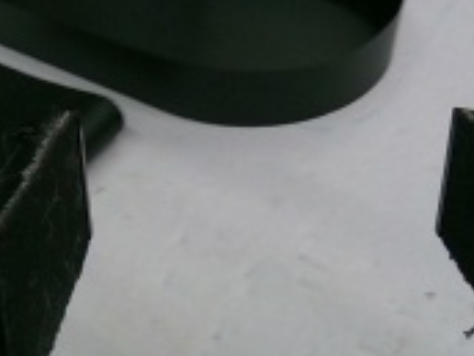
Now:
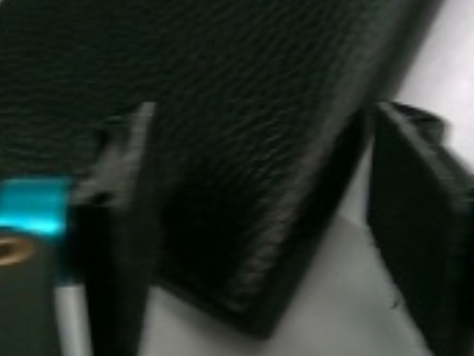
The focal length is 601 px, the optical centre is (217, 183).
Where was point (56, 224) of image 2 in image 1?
on the gripper
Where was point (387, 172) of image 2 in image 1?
on the gripper
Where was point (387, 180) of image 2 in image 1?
on the gripper
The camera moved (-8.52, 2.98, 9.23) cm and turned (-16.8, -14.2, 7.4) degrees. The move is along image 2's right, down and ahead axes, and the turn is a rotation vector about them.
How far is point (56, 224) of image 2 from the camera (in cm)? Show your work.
In image 1: it moves with the camera, so can't triangulate
Depth ≈ 7.7 cm
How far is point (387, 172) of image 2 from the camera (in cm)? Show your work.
In image 1: it moves with the camera, so can't triangulate
Depth ≈ 9.1 cm
